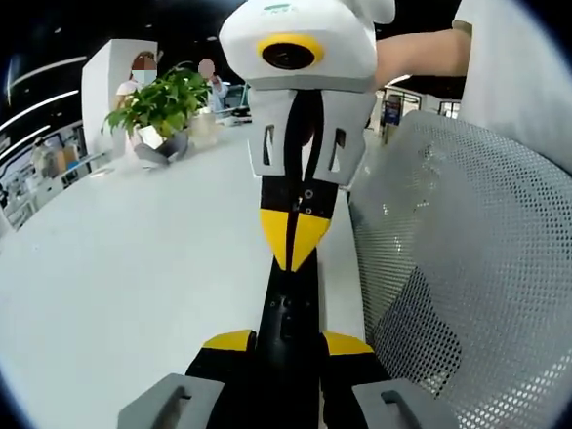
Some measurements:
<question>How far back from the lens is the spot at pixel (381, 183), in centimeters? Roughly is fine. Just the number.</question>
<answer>23</answer>
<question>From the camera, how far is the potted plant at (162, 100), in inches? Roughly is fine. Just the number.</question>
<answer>18</answer>
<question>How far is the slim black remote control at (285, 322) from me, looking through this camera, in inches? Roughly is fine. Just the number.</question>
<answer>5</answer>
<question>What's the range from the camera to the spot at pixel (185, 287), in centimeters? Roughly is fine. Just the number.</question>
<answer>15</answer>
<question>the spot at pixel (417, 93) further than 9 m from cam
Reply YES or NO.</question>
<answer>NO</answer>
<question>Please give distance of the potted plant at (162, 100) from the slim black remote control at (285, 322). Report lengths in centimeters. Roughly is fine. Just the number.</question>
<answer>66</answer>
